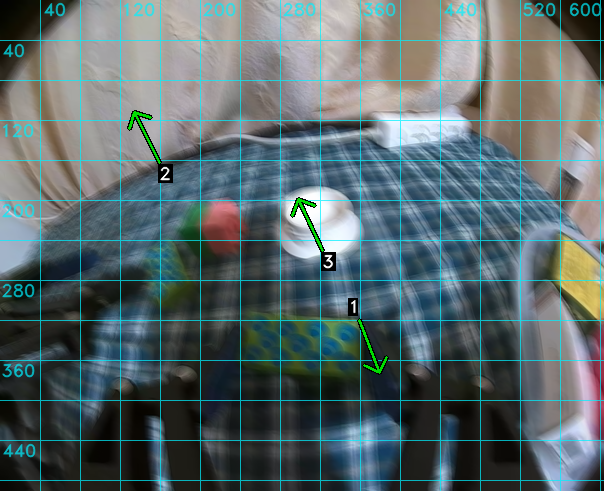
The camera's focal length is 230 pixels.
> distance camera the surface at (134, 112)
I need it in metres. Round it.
0.26 m
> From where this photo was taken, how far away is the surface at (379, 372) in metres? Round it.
0.08 m
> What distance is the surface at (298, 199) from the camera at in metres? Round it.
0.17 m
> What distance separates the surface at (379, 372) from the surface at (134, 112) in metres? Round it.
0.48 m
